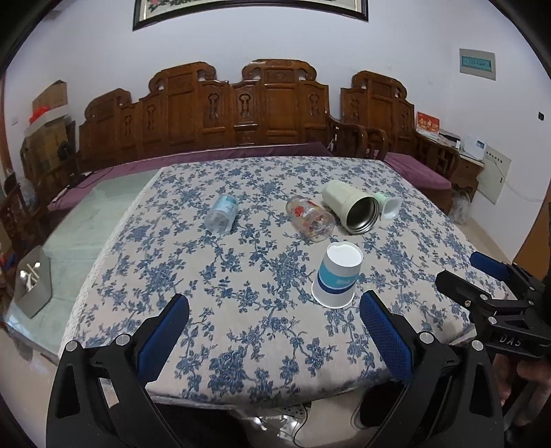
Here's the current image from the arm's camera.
Assuming identical actual sizes, which would cover fewer pixels: the paper cup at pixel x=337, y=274 or the carved wooden settee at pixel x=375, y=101?
=> The carved wooden settee.
Between the carved wooden settee and the image centre, which has the smaller pixel x-coordinate, the centre or the object?
=> The centre.
If I add a logo on one half, which half makes it overlap the carved wooden settee, right or left?
=> Right.
If the two were slid sideways, each keeping its distance from the camera, until they overlapped in the picture, which of the paper cup or the carved wooden settee would be on top?
=> The paper cup.
